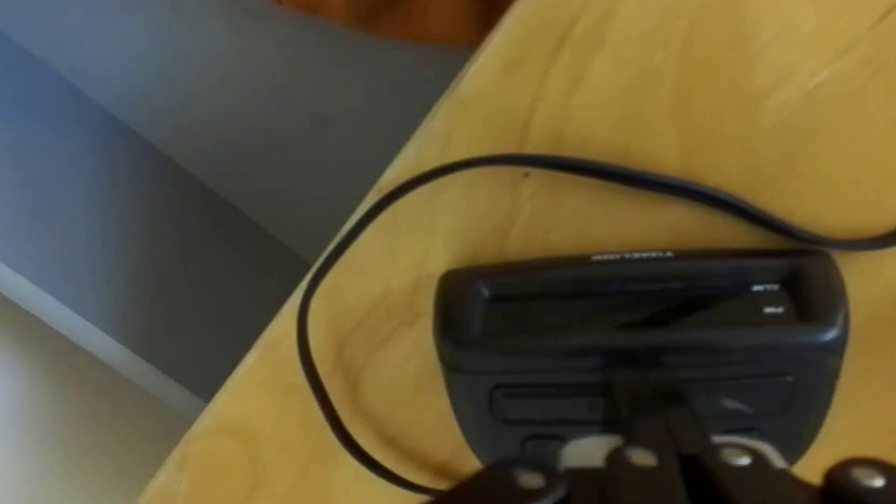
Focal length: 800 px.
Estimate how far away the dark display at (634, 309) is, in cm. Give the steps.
Physical span ≈ 7.6 cm
Edges: (482, 317), (793, 302)
Span in the image = √((793 - 482)² + (317 - 302)²) = 311 px
Distance from the camera = focal length · physical span / span in the image = 800 · 7.6 / 311 = 19.5 cm
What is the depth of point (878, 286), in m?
0.210
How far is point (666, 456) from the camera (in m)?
0.130
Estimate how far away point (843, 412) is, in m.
0.229
